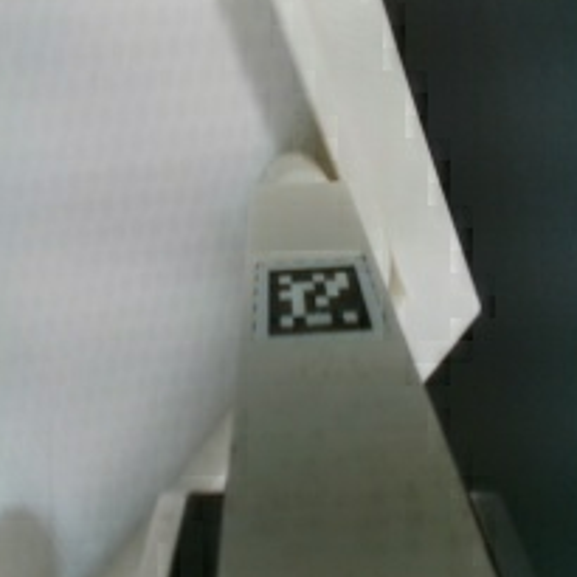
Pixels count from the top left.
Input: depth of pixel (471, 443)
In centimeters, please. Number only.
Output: 19.9
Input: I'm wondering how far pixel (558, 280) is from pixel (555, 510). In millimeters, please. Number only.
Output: 65
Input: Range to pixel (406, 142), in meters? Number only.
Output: 0.145
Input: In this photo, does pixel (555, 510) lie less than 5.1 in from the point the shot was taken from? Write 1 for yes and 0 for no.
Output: 0
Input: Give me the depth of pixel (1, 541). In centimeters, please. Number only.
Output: 18.2
